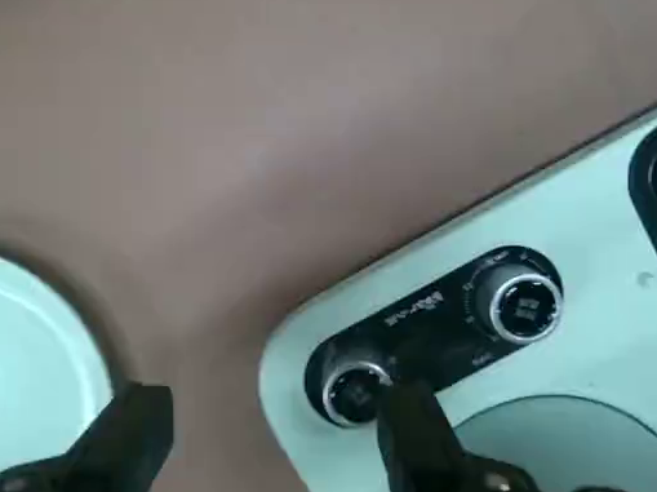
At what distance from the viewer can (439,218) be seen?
0.288 metres

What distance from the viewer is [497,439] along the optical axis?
0.233 meters

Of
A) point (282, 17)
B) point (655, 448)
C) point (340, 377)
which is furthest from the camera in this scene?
point (282, 17)

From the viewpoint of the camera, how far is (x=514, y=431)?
232mm

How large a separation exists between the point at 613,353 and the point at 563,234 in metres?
0.062

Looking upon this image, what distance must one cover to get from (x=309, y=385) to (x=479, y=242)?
0.101 m

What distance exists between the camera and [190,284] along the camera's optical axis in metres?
0.291

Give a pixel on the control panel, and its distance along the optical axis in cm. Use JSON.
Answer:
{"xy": [435, 332], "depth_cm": 23.0}

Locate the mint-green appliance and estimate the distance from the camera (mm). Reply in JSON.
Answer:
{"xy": [598, 258], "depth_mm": 229}

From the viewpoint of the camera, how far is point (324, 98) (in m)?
0.278

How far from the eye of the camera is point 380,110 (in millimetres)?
280

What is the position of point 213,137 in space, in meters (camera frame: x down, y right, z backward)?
(-0.062, -0.065, -0.280)

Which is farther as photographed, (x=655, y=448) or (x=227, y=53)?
(x=227, y=53)

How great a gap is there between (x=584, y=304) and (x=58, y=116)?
0.292 metres

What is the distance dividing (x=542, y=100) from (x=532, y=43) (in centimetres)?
3.2

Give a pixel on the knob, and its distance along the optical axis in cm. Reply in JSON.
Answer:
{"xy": [524, 305], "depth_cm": 21.2}

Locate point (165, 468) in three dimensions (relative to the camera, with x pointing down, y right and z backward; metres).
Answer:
(0.137, -0.100, -0.306)

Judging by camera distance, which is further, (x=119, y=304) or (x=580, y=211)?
(x=119, y=304)

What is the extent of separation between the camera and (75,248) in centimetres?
28.7

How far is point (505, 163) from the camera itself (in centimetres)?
28.4
